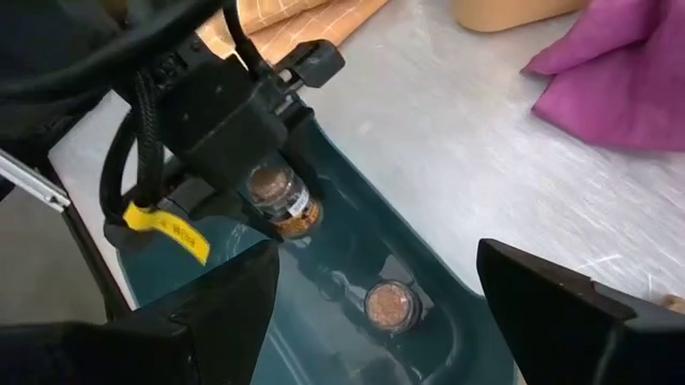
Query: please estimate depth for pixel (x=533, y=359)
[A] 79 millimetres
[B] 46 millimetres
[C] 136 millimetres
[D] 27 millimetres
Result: A
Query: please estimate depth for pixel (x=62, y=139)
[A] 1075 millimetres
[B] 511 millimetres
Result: B
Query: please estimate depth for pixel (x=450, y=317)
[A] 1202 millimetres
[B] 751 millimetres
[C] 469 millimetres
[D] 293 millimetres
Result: D
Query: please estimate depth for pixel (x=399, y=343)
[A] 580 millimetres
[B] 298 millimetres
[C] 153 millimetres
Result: B
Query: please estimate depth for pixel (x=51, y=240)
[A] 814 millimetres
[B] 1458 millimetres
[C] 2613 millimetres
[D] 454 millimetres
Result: D
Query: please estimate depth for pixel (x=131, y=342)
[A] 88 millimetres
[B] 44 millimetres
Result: B
